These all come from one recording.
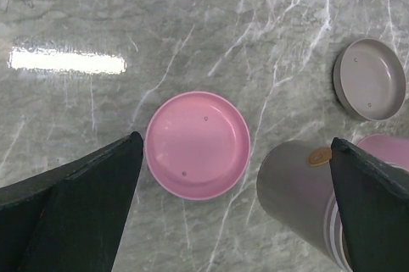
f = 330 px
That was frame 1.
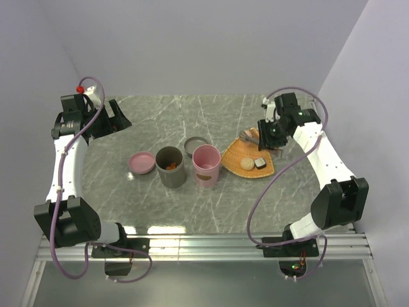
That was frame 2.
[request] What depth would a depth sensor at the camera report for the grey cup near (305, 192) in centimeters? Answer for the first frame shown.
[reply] Depth: 31.7 centimeters.
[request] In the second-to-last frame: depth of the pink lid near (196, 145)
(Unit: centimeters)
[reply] 36.2 centimeters.
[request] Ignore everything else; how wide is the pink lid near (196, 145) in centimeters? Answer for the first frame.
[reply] My estimate is 11.2 centimeters.
